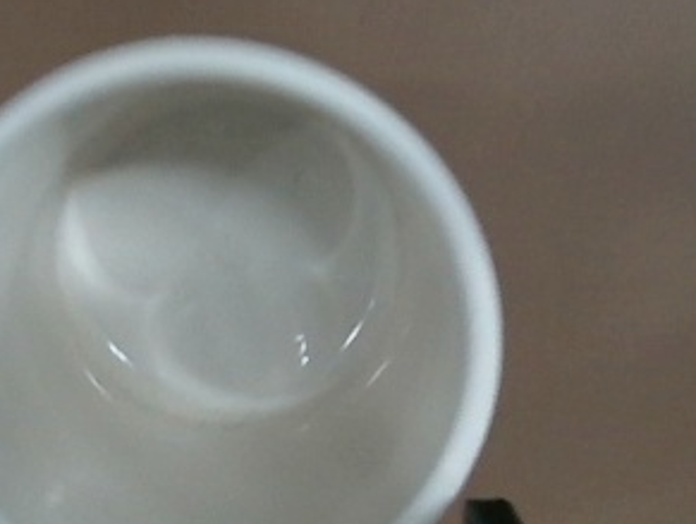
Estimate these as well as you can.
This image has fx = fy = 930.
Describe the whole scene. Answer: The camera looks down into a white or cream cup with a smooth, rounded rim and shiny highlights inside. It is on a plain brown surface, and the left and bottom parts of the cup are cut off by the edges of the photo. A small dark object pokes in at the bottom edge, to the right of the cup.
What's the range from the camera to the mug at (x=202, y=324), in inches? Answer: Roughly 8.9 inches.
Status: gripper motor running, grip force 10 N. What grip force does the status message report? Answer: The reported grip force is 10 N.
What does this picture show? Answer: It shows a close, slightly blurry view into a pale, glossy cup against a plain brown background.
